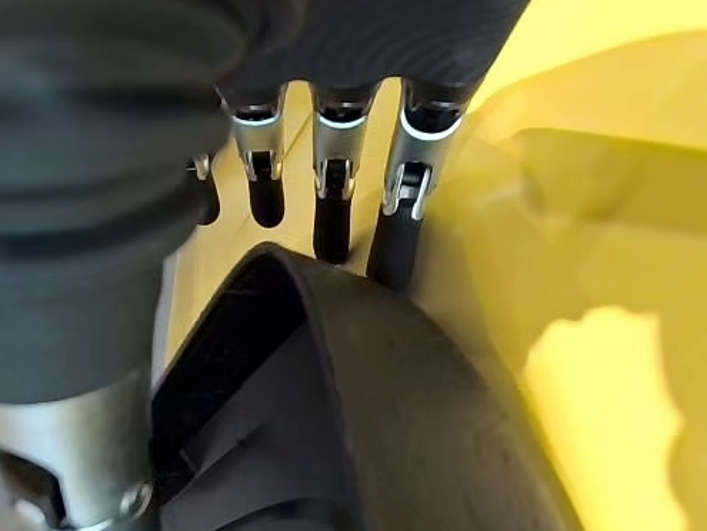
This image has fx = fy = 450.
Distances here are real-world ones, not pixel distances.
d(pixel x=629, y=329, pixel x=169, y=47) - 0.09 m.
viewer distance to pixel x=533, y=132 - 0.12 m.
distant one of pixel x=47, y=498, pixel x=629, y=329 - Pixel x=629, y=329.
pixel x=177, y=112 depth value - 0.05 m.
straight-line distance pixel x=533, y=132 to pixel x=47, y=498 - 0.13 m.
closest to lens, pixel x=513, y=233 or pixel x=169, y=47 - Pixel x=169, y=47.
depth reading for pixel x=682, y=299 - 0.09 m.
